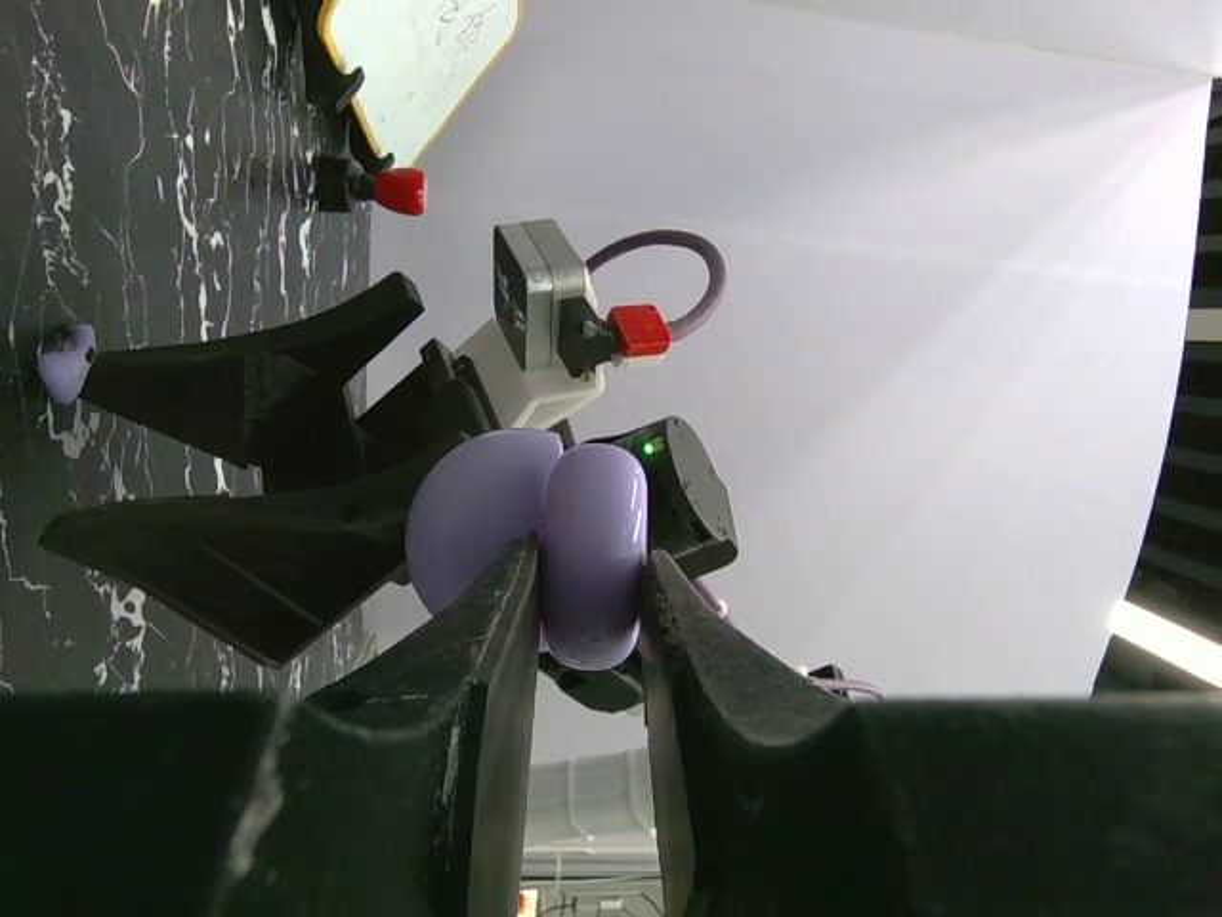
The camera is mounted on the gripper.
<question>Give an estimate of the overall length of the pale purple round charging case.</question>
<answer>around 43 mm</answer>
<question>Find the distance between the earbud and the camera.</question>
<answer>around 242 mm</answer>
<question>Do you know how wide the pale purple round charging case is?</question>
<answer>around 19 mm</answer>
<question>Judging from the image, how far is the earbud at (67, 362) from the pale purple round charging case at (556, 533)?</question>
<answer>around 202 mm</answer>
